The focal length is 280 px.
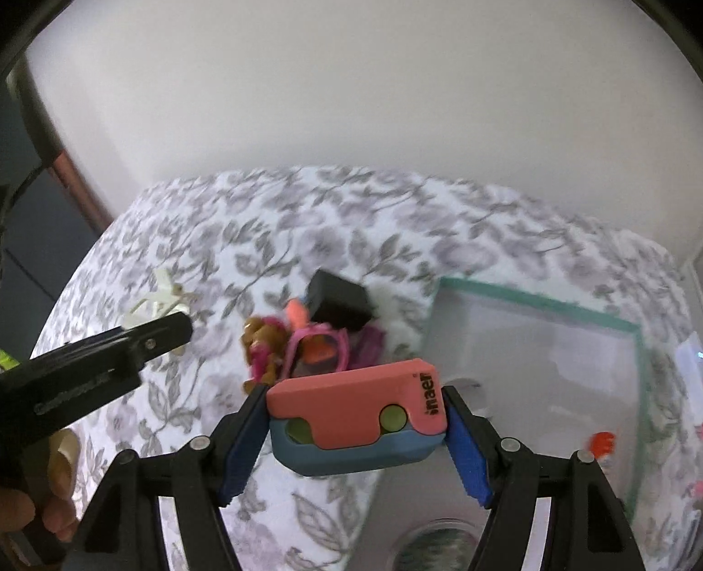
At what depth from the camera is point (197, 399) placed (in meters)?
0.235

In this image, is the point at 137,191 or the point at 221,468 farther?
the point at 137,191

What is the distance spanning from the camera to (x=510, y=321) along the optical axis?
0.755 feet

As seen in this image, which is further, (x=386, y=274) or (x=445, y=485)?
(x=386, y=274)

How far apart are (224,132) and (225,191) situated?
14.5 centimetres

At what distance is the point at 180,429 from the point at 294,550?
6.35 inches

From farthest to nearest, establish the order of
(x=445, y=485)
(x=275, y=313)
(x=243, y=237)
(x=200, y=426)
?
1. (x=243, y=237)
2. (x=275, y=313)
3. (x=200, y=426)
4. (x=445, y=485)

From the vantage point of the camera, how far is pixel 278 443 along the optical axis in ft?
0.308

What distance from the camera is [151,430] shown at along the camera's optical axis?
216mm

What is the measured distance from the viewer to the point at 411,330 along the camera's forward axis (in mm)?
247

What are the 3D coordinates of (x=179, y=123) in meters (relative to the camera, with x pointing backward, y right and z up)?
(-0.492, -0.402, 0.397)

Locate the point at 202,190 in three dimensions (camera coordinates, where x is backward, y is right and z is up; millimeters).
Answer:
(-510, -313, 208)

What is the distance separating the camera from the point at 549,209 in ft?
1.045

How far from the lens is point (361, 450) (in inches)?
3.61

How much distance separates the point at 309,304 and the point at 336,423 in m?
0.150

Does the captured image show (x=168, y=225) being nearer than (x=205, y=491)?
No

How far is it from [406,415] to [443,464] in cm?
12.2

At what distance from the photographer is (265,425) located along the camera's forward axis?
0.098 m

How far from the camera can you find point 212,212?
17.25 inches

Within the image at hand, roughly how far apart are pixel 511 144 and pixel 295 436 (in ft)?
1.397

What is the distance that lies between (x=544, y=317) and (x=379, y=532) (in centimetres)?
23.6

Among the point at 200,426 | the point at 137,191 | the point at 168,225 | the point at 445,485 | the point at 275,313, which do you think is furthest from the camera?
the point at 137,191

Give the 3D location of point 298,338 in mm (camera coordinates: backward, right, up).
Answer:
(-216, -42, -41)
